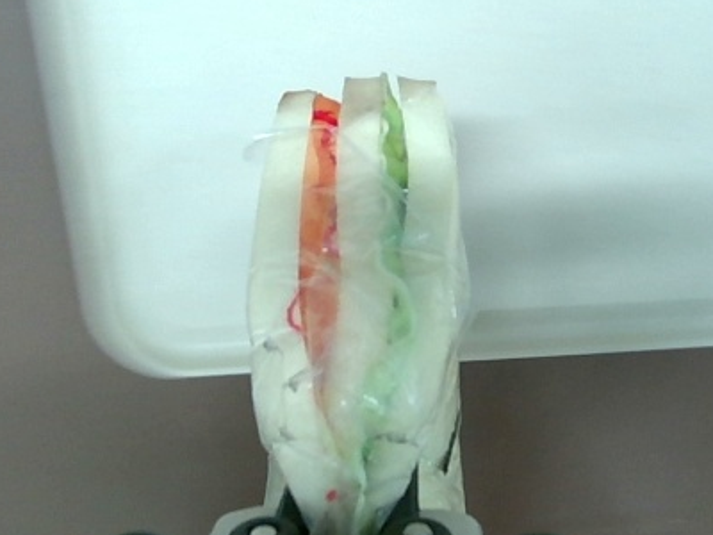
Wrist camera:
Query: How far are the spot at (658, 355) and the sandwich at (357, 304) from each other? Use millimetres. Don't guess: give "unknown" if it isn't shown.
Result: I get 220 mm.
Query: At which pixel can you see the tray, and how far away, in millimetres? Don't guess: give "unknown" if it isn't shown.
Result: (640, 34), 263 mm
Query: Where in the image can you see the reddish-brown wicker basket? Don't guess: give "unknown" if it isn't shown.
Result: unknown
Query: Distance of the spot at (47, 54) relative to the spot at (578, 268)? Use millimetres.
Result: The distance is about 231 mm.
